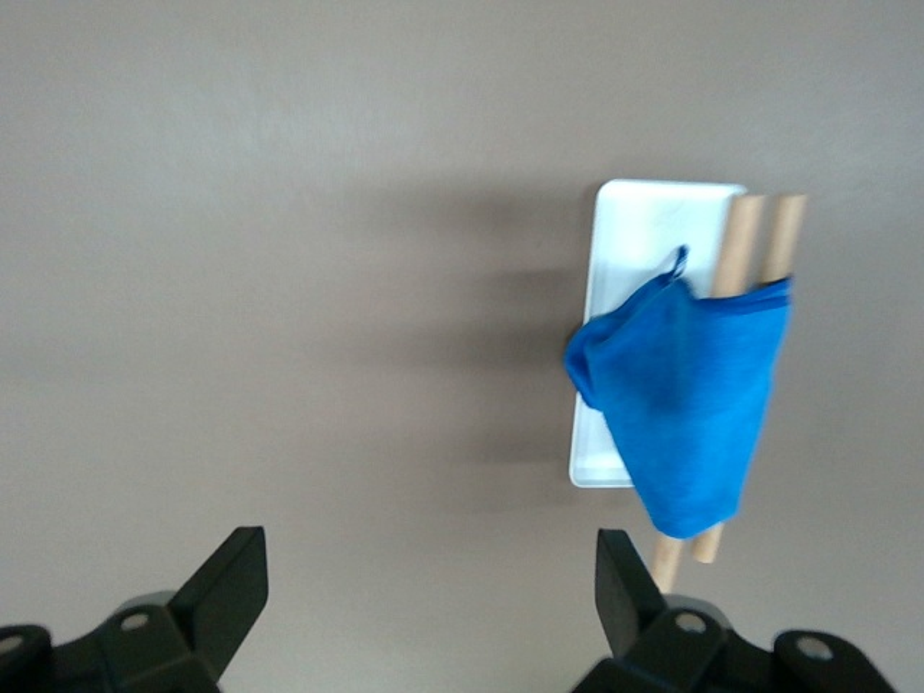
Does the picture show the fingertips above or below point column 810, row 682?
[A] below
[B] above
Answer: B
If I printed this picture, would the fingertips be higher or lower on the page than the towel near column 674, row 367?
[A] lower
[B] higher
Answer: A
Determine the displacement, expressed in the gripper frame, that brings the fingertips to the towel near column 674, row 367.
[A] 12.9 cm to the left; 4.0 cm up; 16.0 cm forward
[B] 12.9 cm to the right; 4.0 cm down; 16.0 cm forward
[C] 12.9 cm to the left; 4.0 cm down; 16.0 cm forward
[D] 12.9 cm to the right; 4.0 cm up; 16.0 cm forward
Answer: D
